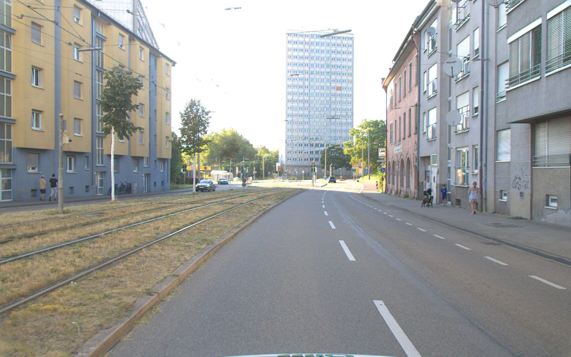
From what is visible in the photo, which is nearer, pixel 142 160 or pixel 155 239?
pixel 155 239

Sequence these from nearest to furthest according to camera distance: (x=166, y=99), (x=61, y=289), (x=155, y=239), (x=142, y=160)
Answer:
1. (x=61, y=289)
2. (x=155, y=239)
3. (x=142, y=160)
4. (x=166, y=99)

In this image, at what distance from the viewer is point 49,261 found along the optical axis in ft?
24.7

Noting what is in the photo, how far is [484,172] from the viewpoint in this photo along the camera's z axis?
22.1 metres

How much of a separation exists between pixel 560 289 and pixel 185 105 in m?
39.4

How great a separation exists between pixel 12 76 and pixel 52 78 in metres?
3.53

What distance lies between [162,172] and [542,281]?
5395 centimetres

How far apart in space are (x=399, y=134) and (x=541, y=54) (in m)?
30.9

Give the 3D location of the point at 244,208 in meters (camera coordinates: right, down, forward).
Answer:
(-2.13, 1.44, 22.13)

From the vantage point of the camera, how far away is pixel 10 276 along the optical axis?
6271 millimetres

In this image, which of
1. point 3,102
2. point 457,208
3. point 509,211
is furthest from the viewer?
point 3,102

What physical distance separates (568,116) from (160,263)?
13.8m

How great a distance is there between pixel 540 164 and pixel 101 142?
36715 mm

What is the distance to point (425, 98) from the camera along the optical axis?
110 ft

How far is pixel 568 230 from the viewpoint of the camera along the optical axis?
14.0 m

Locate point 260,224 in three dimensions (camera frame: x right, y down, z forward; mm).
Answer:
(-981, 1549, 16128)

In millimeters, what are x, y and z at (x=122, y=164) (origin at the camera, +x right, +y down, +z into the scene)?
(-16380, -1068, 46949)

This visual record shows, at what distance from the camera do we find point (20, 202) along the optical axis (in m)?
30.9

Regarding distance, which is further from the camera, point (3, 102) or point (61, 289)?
point (3, 102)

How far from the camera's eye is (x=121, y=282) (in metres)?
6.29

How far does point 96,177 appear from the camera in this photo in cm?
4177

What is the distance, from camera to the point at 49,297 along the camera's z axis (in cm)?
529

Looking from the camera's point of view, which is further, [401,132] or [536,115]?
[401,132]
